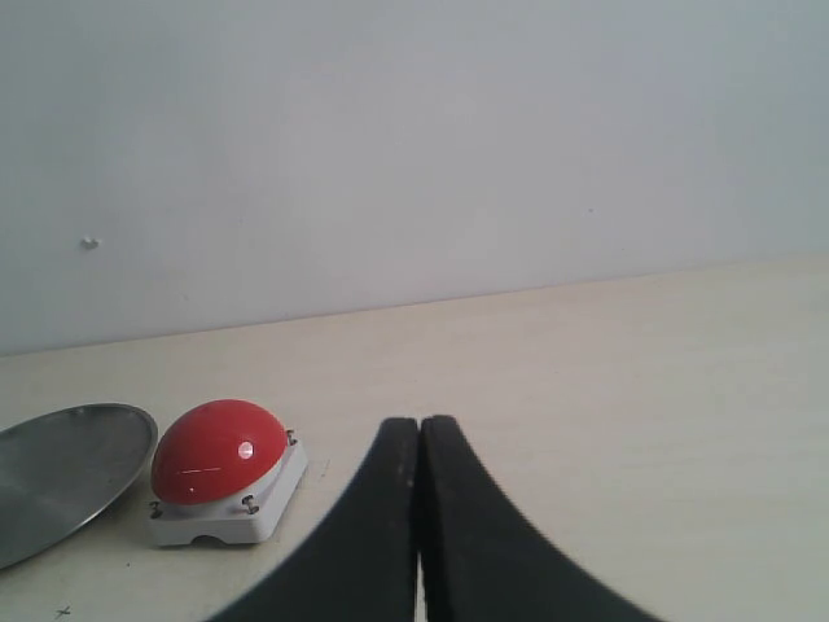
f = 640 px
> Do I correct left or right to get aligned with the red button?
left
